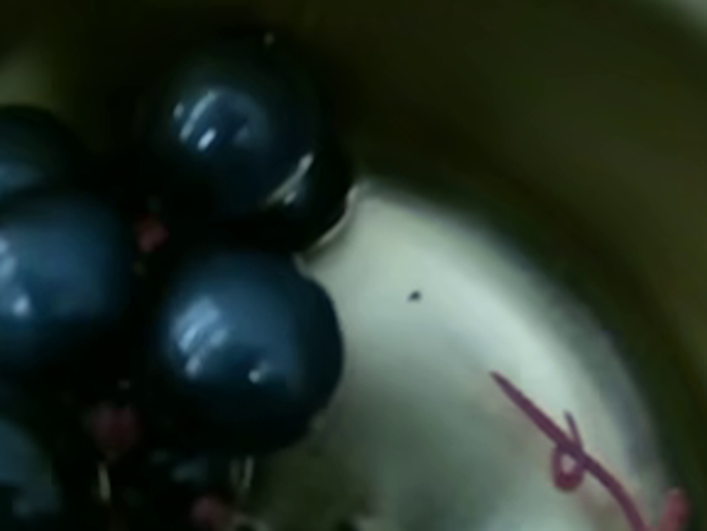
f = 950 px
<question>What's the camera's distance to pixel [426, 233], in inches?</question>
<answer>around 5.5 inches</answer>
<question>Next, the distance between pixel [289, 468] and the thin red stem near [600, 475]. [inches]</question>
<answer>around 1.7 inches</answer>
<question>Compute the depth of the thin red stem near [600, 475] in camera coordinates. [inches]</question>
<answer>around 5.4 inches</answer>
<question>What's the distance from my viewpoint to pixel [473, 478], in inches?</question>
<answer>around 5.5 inches</answer>
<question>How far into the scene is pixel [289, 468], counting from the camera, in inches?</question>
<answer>around 5.6 inches</answer>
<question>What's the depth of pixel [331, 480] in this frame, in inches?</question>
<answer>around 5.5 inches</answer>
